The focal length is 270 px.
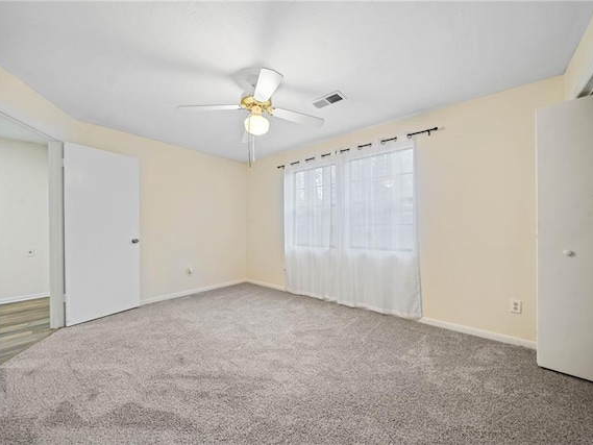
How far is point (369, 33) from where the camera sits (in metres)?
1.73

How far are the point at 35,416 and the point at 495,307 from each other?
3446 mm

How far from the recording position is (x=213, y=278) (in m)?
4.57

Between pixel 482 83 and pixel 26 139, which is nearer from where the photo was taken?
pixel 482 83

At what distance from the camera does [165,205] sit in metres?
3.98

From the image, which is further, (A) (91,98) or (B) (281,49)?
(A) (91,98)

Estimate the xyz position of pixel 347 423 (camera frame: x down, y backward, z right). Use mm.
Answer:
(1071, -1457, 272)

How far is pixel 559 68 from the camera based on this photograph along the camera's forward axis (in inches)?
83.8

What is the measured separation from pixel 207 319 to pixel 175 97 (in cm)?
234

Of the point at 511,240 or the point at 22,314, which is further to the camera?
the point at 22,314

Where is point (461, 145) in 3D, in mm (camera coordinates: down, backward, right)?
(-767, -2726, 1638)

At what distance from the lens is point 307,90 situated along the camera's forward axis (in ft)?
8.00

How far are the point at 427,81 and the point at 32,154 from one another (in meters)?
5.35

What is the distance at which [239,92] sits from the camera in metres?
2.45

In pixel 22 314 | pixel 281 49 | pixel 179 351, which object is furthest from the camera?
pixel 22 314

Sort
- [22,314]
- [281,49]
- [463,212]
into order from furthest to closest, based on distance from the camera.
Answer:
1. [22,314]
2. [463,212]
3. [281,49]

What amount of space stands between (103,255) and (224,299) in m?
1.58

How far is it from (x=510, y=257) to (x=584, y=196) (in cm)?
79

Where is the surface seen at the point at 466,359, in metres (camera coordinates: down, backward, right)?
(1.07, -2.14, 1.33)

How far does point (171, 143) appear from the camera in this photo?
397 cm

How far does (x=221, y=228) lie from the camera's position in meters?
4.71

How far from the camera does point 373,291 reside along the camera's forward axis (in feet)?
11.0

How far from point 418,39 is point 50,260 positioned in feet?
12.8
